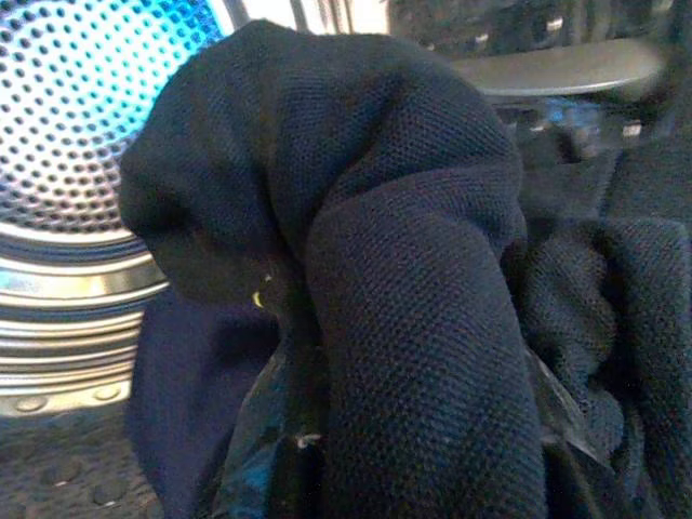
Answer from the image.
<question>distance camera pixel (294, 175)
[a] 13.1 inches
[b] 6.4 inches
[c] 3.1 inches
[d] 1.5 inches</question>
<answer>c</answer>
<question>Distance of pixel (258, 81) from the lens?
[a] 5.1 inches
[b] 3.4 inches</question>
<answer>b</answer>
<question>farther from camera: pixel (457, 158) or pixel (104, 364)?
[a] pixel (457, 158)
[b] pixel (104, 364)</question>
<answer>b</answer>
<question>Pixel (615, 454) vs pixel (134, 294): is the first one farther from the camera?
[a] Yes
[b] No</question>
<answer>b</answer>
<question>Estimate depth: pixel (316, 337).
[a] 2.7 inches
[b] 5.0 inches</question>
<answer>a</answer>
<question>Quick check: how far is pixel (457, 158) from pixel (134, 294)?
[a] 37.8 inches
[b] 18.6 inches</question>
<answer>b</answer>
